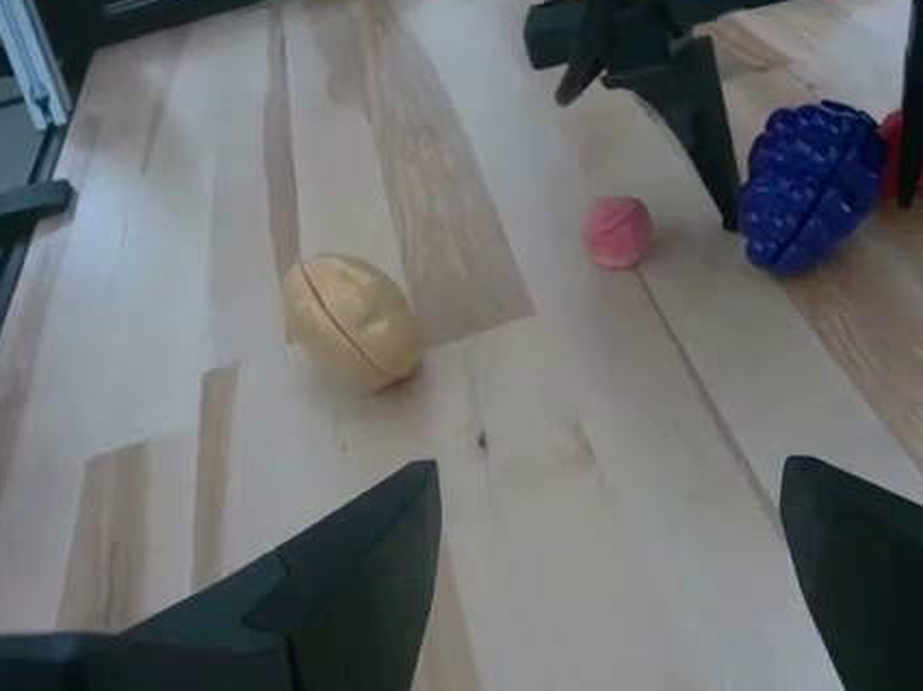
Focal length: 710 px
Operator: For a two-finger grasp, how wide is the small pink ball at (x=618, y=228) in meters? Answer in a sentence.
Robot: The physical width of the small pink ball at (x=618, y=228) comes out to 0.03 m.
